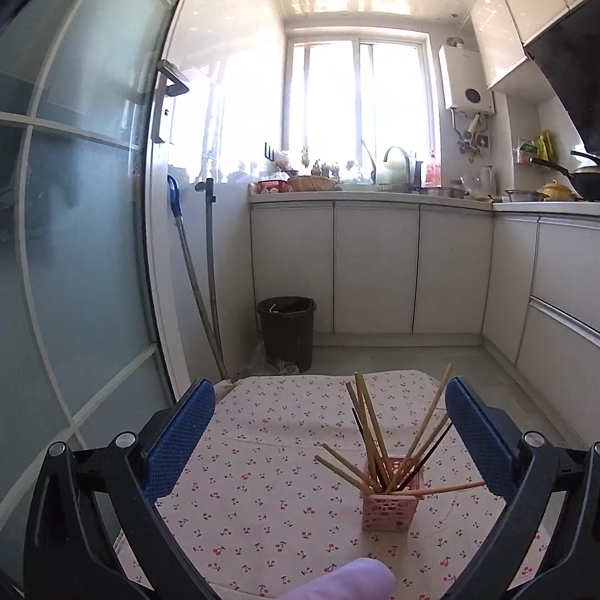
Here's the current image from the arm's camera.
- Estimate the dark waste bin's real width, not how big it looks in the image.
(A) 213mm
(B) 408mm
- (A) 213mm
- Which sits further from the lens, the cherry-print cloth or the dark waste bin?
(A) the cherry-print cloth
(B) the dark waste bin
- (B) the dark waste bin
